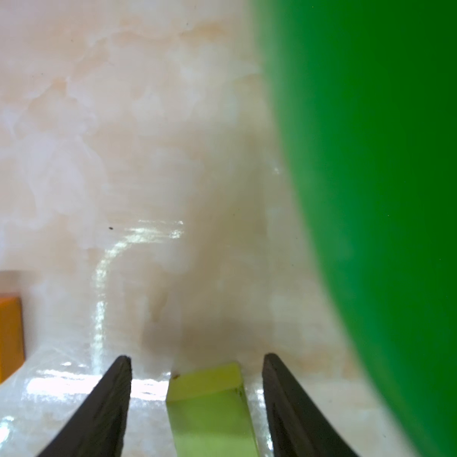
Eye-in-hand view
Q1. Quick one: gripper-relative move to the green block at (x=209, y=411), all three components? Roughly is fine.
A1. Right: 1 centimetre, down: 1 centimetre, back: 1 centimetre.

